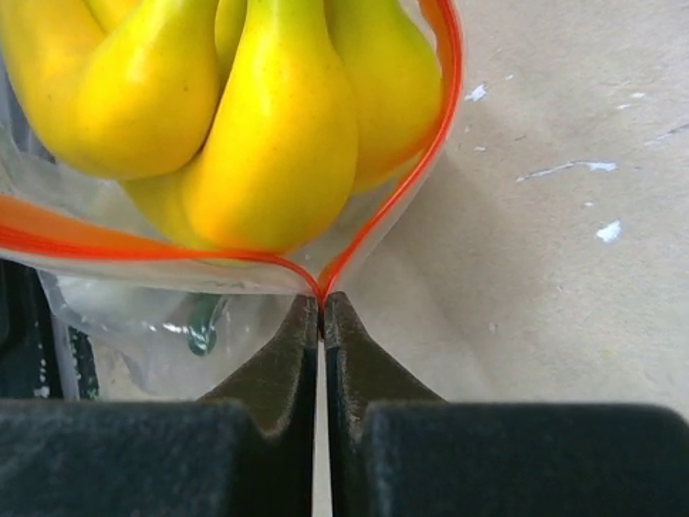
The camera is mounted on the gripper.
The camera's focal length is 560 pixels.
Compared with point (441, 90), is point (483, 352) closer to the camera? Write 1 for yes and 0 for no.
Answer: 0
Which is nearest the camera out of point (436, 293) and point (61, 74)?
Answer: When point (436, 293) and point (61, 74) are compared by distance to the camera, the closer is point (61, 74).
checking depth order, point (564, 104) or point (17, 364) nearer the camera?
Answer: Between point (17, 364) and point (564, 104), the nearer to the camera turns out to be point (564, 104).
I'm checking: point (372, 168) further than 300 mm from the camera? Write 1 for yes and 0 for no.
Answer: 0
Can you measure point (17, 364) to point (564, 104)?
Answer: The vector from point (17, 364) to point (564, 104) has a length of 309 mm.
